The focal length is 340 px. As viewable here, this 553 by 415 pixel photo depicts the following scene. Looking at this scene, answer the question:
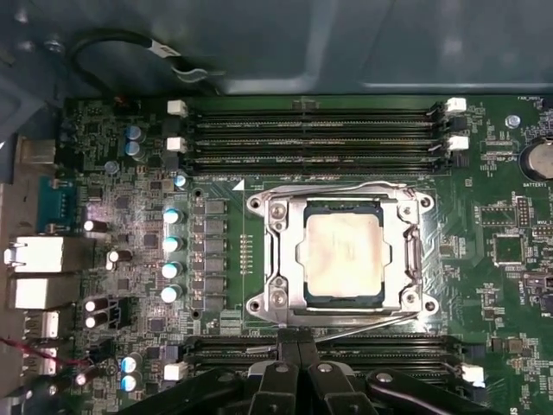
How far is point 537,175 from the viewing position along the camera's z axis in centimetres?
18.6

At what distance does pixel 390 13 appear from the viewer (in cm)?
13.1

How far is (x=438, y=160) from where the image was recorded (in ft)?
0.605

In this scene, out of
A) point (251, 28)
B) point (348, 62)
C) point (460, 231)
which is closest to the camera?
point (251, 28)

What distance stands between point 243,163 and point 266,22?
7.3cm

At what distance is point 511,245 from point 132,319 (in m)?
0.211

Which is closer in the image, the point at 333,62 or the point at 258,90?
the point at 333,62

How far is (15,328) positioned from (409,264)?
7.84 inches

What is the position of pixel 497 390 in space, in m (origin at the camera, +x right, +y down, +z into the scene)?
(0.118, 0.095, 0.179)

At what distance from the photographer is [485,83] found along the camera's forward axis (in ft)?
0.613

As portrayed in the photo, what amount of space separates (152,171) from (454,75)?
17.1 centimetres

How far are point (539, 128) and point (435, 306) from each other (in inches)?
4.64

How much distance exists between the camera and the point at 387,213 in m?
0.182

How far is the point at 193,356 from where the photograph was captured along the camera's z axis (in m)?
0.173

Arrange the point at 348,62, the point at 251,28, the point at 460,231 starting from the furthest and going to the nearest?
the point at 460,231
the point at 348,62
the point at 251,28

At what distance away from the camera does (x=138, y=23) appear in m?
0.139

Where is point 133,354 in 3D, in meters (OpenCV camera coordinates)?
(-0.074, 0.075, 0.179)

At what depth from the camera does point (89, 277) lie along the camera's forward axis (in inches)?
7.39

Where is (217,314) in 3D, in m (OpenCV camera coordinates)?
(-0.031, 0.056, 0.185)

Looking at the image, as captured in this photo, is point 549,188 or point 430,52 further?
point 549,188

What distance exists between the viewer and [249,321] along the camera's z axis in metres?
0.184

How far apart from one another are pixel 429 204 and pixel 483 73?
0.073 meters
